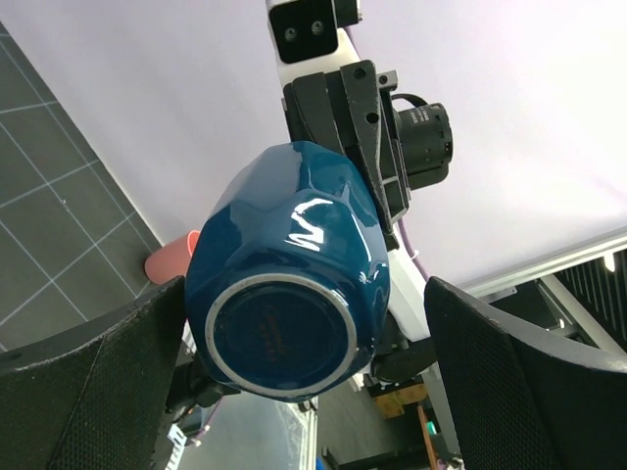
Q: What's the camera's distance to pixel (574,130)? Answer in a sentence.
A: Measured from the camera, pixel (574,130) is 27.6 in away.
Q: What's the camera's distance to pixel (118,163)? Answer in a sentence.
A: Measured from the camera, pixel (118,163) is 28.2 in away.
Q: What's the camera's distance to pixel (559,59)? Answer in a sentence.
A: Measured from the camera, pixel (559,59) is 25.4 in away.
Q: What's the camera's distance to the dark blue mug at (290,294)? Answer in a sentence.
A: Measured from the camera, the dark blue mug at (290,294) is 4.4 in away.
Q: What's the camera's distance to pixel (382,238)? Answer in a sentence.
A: Measured from the camera, pixel (382,238) is 5.8 in away.
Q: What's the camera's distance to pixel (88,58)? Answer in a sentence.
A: Measured from the camera, pixel (88,58) is 26.3 in away.
